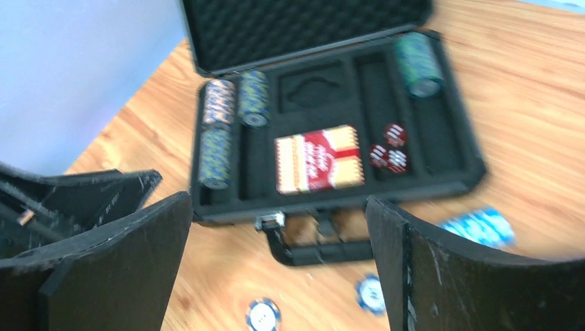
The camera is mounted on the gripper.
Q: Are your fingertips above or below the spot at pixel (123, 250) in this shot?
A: Above.
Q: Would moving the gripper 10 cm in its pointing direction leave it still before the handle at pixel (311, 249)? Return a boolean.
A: False
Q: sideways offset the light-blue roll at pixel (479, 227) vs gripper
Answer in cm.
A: 18.7 cm right.
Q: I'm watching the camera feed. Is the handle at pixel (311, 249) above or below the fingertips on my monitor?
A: Below.
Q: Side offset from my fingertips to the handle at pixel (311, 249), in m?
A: 0.030 m right.
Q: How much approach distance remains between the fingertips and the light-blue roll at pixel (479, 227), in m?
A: 0.051 m.
